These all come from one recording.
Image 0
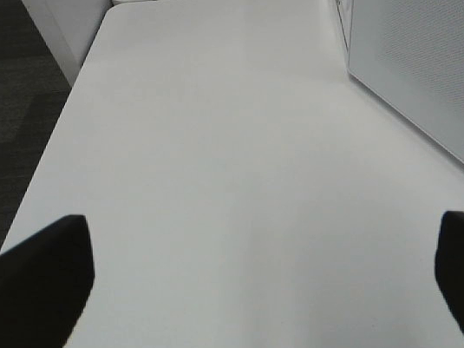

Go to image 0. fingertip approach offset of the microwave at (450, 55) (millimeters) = 269
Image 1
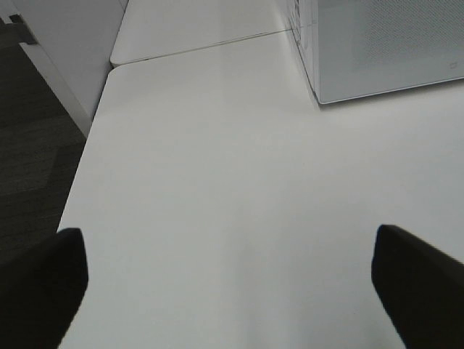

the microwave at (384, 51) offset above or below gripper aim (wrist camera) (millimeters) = up: 37
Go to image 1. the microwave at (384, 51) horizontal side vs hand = right
